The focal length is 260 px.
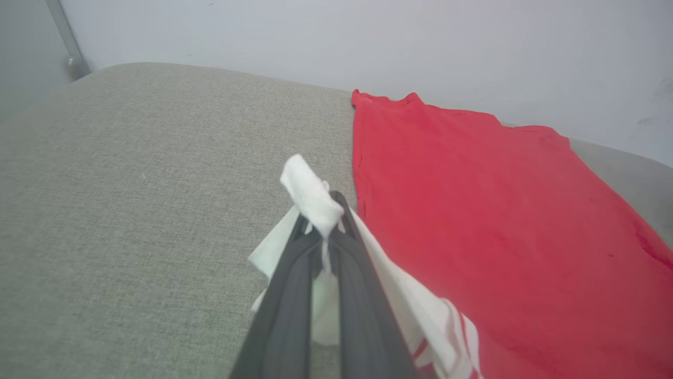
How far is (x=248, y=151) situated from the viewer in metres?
0.248

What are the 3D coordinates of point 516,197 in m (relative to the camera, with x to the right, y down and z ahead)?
(0.193, 0.018, 0.266)

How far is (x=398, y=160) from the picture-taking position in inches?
10.87

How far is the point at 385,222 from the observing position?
0.211m

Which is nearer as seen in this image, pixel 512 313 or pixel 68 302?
pixel 68 302

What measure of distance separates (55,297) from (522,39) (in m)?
0.749

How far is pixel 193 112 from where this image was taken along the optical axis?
11.20 inches

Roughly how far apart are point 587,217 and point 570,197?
0.097 ft

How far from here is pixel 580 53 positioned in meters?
0.514

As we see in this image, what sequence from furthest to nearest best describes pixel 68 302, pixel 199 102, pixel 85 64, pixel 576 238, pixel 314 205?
pixel 85 64 > pixel 199 102 > pixel 576 238 > pixel 68 302 > pixel 314 205

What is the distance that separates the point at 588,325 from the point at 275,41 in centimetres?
62.5

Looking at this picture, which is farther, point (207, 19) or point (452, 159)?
point (207, 19)

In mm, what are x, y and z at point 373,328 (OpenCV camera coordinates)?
(9, 32, 56)

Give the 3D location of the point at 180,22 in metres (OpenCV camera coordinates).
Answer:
(-0.322, -0.333, 0.528)

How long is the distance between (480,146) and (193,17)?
1.952 feet

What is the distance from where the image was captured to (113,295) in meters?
0.146

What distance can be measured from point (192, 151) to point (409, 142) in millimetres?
234

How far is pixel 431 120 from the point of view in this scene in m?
0.365

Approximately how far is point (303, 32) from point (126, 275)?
524 millimetres

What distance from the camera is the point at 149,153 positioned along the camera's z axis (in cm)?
22.8

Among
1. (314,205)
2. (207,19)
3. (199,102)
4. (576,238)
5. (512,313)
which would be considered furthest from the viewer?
(207,19)

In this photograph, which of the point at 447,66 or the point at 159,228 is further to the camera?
the point at 447,66

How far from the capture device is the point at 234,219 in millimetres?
193
